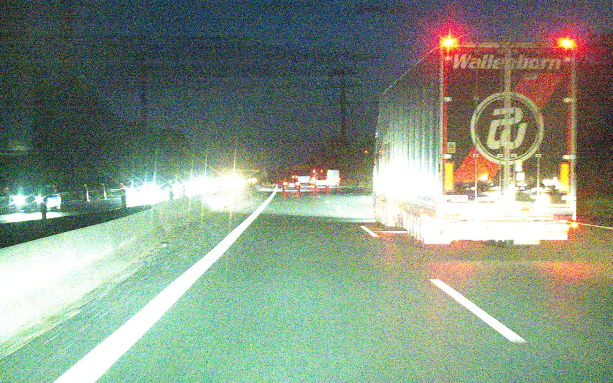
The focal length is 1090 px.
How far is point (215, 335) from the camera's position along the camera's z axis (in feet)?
34.6

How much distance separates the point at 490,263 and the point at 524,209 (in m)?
1.36

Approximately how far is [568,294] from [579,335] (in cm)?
393

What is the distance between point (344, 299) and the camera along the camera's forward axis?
45.7ft

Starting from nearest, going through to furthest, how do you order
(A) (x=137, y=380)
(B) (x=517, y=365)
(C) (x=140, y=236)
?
(A) (x=137, y=380) → (B) (x=517, y=365) → (C) (x=140, y=236)

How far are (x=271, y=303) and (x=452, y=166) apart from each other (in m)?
6.80

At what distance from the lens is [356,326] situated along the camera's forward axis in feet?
37.5

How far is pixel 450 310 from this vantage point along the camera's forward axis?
13.0m

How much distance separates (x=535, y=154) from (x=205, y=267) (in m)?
6.05

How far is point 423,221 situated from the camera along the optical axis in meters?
25.0

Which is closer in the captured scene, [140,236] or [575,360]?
[575,360]

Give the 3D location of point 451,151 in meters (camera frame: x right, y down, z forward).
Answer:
(2.63, -0.65, 19.55)

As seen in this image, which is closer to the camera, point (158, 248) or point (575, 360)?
point (575, 360)

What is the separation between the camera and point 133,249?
19.6 metres

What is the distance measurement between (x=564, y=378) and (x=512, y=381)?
492mm

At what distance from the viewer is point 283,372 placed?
8.55 metres

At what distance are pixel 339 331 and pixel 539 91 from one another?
9328mm

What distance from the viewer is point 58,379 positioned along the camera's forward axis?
26.9 feet

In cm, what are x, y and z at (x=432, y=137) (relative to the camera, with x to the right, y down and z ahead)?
(267, -104, 2279)

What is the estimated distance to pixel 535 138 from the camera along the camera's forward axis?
62.6ft

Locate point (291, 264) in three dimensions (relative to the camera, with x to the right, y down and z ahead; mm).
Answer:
(-230, 1365, 19516)

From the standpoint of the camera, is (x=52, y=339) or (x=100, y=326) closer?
(x=52, y=339)

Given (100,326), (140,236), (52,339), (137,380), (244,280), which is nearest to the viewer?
(137,380)
